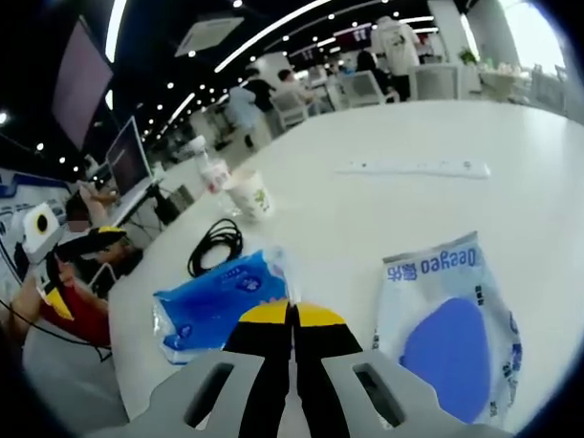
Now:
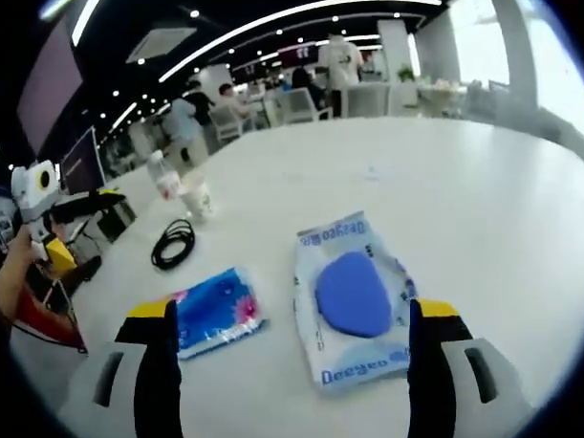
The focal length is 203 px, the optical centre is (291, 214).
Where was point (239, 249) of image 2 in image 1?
[298, 268]
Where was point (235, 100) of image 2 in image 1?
[297, 85]
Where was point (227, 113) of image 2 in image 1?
[289, 98]
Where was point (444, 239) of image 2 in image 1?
[554, 277]
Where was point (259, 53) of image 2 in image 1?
[315, 39]
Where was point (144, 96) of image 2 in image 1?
[202, 86]
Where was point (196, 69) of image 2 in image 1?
[252, 58]
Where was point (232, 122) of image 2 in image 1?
[296, 108]
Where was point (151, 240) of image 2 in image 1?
[193, 240]
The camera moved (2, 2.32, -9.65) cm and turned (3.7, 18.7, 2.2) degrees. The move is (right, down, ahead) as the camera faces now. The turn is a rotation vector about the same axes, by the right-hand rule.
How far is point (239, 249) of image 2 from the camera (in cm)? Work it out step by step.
Same point in image 1: (298, 268)
Lens distortion: small
With the camera's turn undone = (298, 268) rotated by (-3.7, -18.7, -2.2) degrees = (232, 286)
Parallax in y = 286 - 249 = 37 px
Pixels from centre = 286 - 214 = 72 px
Depth = (focal length · move down - pixels from centre · move ahead) / parallax = (203 · 2.32 - 72 · (-9.65)) / 37 = (470.96 - (-694.8)) / 37 = 1165.76 / 37 = 31.5 cm
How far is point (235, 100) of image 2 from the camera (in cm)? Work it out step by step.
Same point in image 1: (297, 85)
Lens distortion: too large to triangulate
Depth by eye ≈ 255.0 cm
